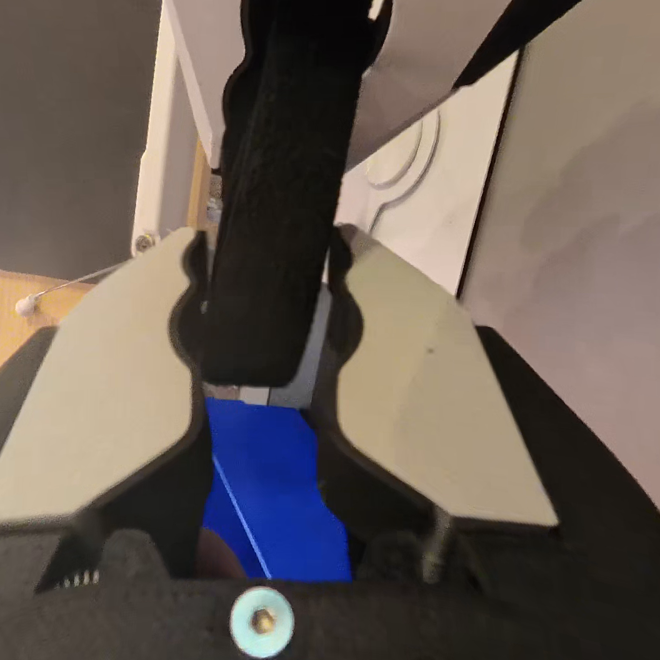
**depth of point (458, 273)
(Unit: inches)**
About 11.7 in.

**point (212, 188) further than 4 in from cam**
Yes.

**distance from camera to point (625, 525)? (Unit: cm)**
About 7.0 cm.

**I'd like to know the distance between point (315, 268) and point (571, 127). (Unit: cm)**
About 20.1 cm.

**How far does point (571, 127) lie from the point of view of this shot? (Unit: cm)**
About 24.6 cm.

